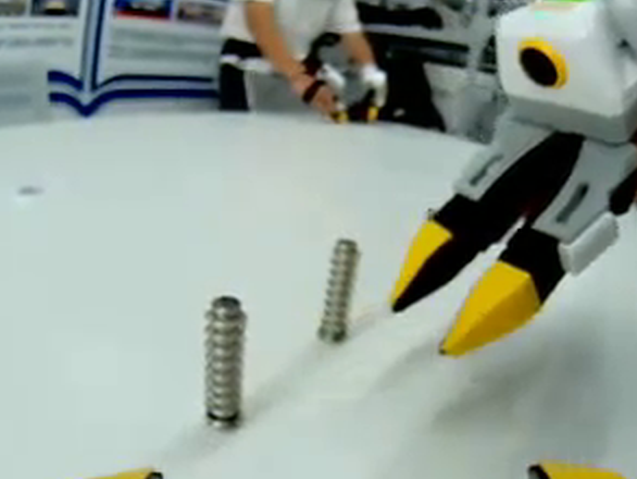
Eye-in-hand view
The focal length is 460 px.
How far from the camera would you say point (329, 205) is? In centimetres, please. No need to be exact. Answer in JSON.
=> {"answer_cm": 53}
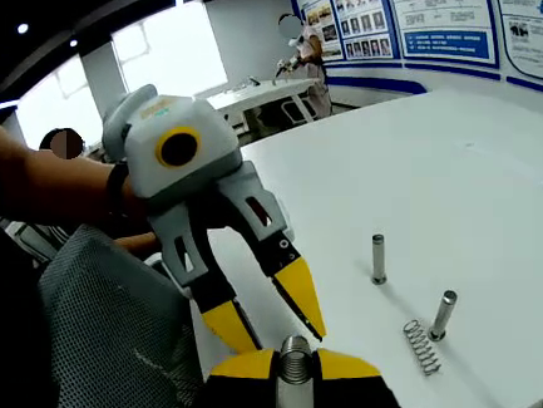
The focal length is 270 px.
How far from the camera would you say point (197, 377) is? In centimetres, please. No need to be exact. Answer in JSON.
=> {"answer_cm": 23}
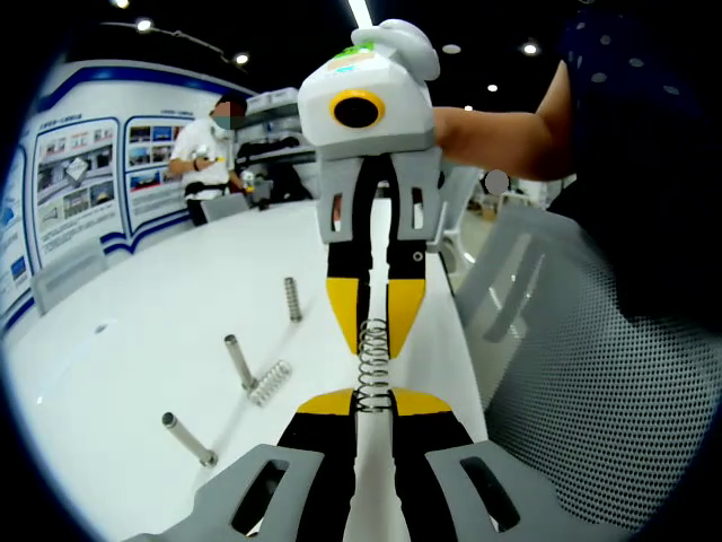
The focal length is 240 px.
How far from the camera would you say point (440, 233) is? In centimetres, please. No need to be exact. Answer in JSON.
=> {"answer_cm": 13}
